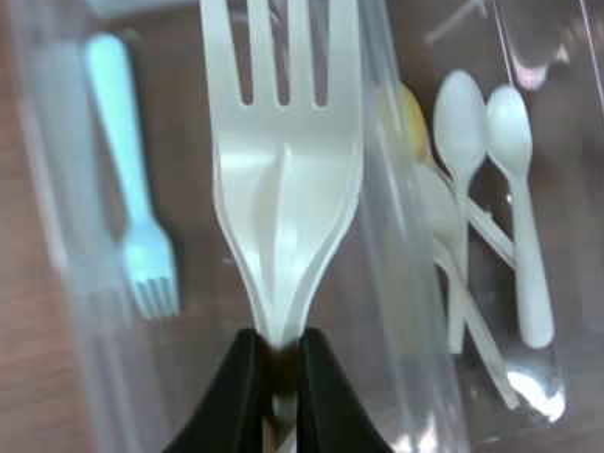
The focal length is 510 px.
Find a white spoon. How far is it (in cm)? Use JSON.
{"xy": [510, 141], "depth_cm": 30.7}
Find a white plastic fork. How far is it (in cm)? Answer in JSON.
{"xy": [275, 194], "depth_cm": 9.1}
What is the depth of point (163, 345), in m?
0.282
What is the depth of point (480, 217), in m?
0.309
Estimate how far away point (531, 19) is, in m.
0.327
